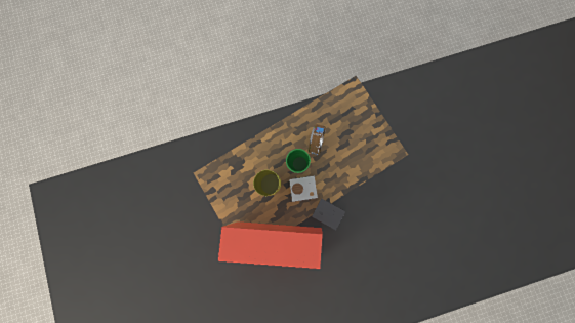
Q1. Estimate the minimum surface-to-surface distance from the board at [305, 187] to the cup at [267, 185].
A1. roughly 0.025 m

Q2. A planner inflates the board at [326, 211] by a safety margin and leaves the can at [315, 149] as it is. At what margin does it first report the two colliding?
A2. roughly 0.127 m

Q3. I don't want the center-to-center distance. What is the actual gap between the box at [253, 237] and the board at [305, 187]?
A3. roughly 0.068 m

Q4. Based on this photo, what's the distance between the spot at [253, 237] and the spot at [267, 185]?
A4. roughly 0.227 m

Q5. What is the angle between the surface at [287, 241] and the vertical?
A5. roughly 90 deg

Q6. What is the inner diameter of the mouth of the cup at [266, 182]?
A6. roughly 0.068 m

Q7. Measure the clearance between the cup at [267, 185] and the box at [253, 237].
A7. roughly 0.080 m

